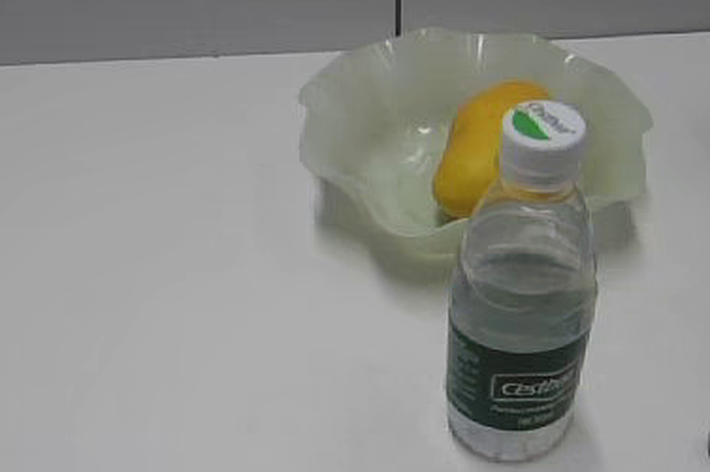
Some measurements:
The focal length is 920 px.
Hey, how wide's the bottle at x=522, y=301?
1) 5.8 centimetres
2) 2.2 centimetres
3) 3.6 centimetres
1

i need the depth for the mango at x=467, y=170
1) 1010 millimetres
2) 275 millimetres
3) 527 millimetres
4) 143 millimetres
3

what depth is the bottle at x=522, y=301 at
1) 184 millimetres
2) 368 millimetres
2

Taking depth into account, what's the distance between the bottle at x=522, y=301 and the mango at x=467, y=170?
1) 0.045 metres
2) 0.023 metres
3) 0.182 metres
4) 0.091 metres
3

